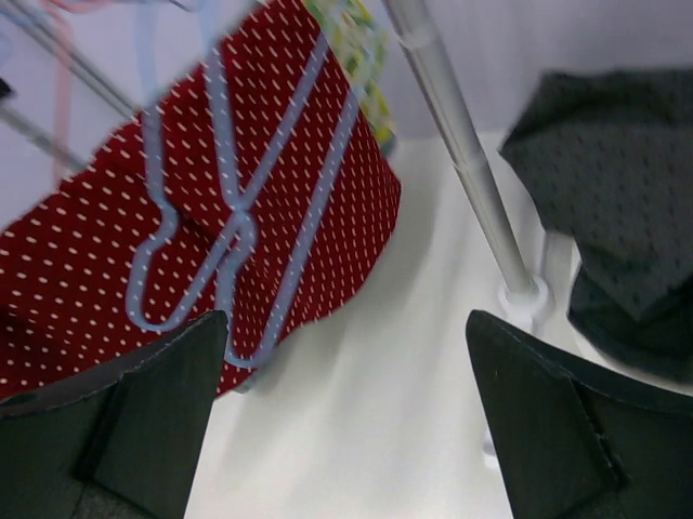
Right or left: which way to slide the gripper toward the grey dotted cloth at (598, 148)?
Right

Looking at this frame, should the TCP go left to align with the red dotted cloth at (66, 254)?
Yes

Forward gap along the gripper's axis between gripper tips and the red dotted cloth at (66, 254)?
About 12.1cm

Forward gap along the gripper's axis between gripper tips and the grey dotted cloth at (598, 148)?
About 27.2cm

